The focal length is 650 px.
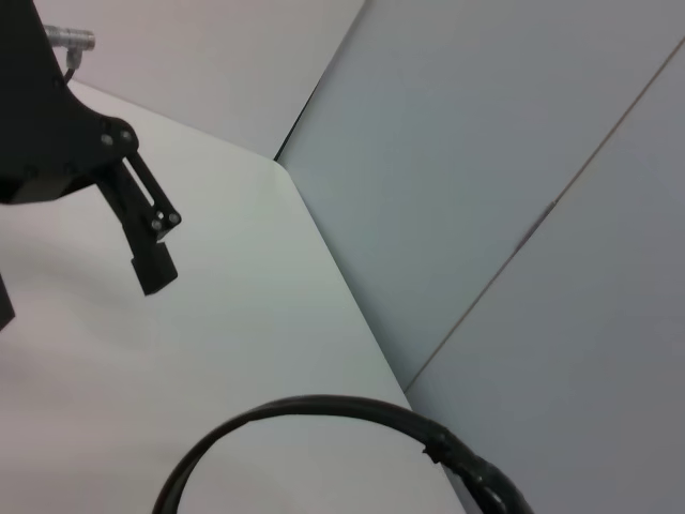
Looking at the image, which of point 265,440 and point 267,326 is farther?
point 267,326

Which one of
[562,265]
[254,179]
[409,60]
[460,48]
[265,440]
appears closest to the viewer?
[265,440]

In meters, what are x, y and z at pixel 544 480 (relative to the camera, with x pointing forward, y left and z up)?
(0.452, -0.135, -0.153)

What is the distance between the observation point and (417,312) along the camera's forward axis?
0.59 metres

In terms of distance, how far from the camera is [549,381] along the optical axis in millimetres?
466

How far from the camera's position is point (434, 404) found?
0.55 metres

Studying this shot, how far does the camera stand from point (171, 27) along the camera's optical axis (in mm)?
719

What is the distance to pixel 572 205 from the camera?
1.585 feet

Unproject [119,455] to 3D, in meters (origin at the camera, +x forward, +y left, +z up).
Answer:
(0.352, 0.124, -0.106)

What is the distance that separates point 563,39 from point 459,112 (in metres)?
0.11

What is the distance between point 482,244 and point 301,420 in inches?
8.36

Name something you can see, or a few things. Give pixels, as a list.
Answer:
- handle [322, 409]

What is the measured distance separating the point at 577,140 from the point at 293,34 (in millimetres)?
405

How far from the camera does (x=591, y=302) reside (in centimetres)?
45.3

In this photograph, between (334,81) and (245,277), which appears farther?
(334,81)

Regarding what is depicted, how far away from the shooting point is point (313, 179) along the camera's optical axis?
2.605 feet

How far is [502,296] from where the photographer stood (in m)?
0.52

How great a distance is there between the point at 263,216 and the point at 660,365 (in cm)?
42.3
